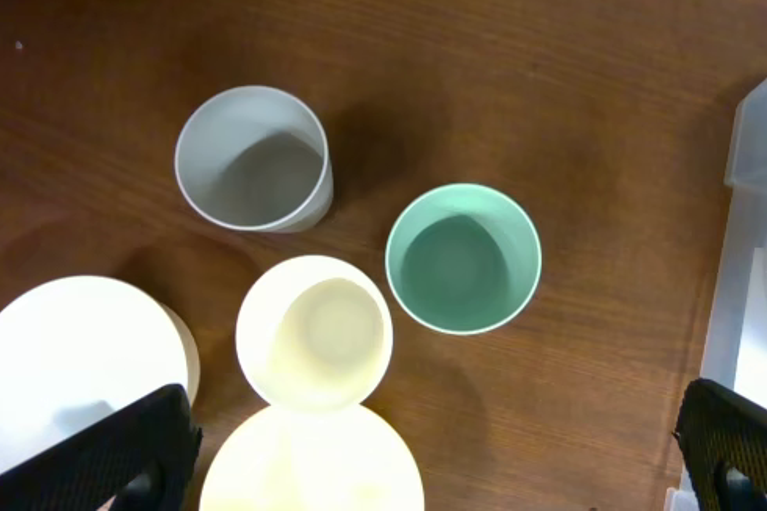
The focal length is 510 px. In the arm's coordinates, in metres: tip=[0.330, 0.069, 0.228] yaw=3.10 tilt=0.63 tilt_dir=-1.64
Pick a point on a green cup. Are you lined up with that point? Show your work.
Green cup: pixel (464, 253)
Going straight down, the gripper lands at: (431, 346)
Offset right in the image ~ 0.021 m
Offset up in the image ~ 0.061 m
Image right, in the arm's axes = (cos(yaw), sin(yaw)) = (cos(3.10), sin(3.10)) = (-0.999, 0.042)
Image up, in the arm's axes = (-sin(yaw), cos(yaw)) = (-0.042, -0.999)
Move = offset right * image right + offset up * image up = 0.021 * (-0.999, 0.042) + 0.061 * (-0.042, -0.999) = (-0.024, -0.060) m
Target = tip + move = (0.330, 0.069) + (-0.024, -0.060) = (0.306, 0.009) m
Distance to move = sqrt((-0.024)**2 + (-0.060)**2) = 0.065 m
Lined up (within 0.02 m)? 0.065 >= 0.02, so no
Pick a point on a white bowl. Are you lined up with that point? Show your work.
White bowl: pixel (85, 345)
Going straight down, the gripper lands at: (431, 346)
Offset right in the image ~ -0.219 m
Offset up in the image ~ -0.002 m
Image right, in the arm's axes = (cos(yaw), sin(yaw)) = (cos(3.10), sin(3.10)) = (-0.999, 0.042)
Image up, in the arm's axes = (-sin(yaw), cos(yaw)) = (-0.042, -0.999)
Move = offset right * image right + offset up * image up = -0.219 * (-0.999, 0.042) + (-0.002) * (-0.042, -0.999) = (0.219, -0.007) m
Target = tip + move = (0.330, 0.069) + (0.219, -0.007) = (0.549, 0.062) m
Distance to move = sqrt(0.219**2 + (-0.007)**2) = 0.219 m
Lined up (within 0.02 m)? 0.219 >= 0.02, so no
